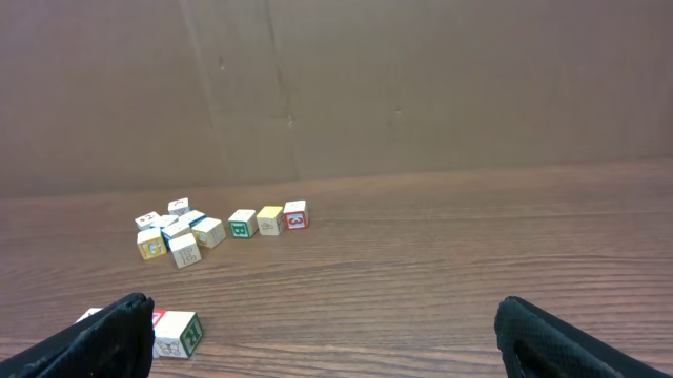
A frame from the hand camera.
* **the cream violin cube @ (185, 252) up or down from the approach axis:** Down
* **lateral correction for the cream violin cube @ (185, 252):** Left
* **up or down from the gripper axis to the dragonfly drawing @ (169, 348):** Down
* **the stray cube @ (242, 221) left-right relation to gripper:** Left
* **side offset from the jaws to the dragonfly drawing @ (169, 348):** Left 14.9 centimetres
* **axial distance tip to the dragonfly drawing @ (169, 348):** 14.5 centimetres
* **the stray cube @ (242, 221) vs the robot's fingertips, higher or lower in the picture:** Higher
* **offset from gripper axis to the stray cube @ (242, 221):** Left 13.0 centimetres, down 16.9 centimetres
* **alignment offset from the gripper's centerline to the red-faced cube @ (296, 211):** Left 5.5 centimetres, down 15.9 centimetres
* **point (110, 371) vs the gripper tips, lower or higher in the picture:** Lower
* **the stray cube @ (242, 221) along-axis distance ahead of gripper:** 34.2 centimetres
